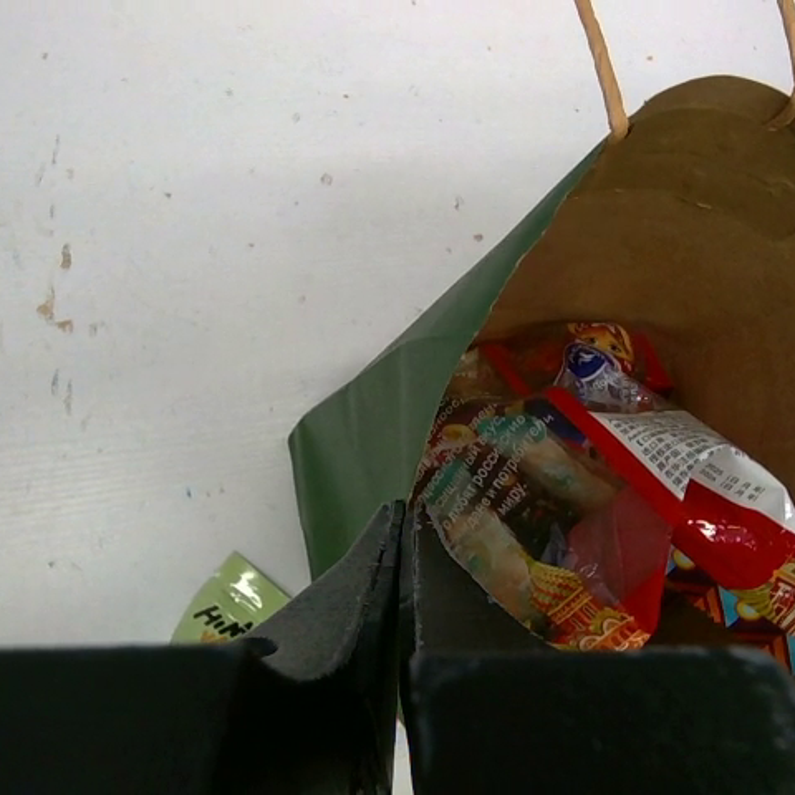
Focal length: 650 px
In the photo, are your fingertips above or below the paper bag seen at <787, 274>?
below
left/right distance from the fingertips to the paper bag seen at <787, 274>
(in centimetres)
right by 14.3 centimetres
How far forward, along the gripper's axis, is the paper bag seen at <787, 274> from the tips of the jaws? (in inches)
4.8 inches
